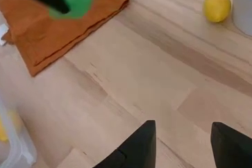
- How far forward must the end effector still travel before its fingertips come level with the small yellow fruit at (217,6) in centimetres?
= 26.2
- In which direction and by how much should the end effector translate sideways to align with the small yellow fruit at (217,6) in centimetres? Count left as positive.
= -7.7
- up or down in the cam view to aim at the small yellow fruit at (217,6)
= up
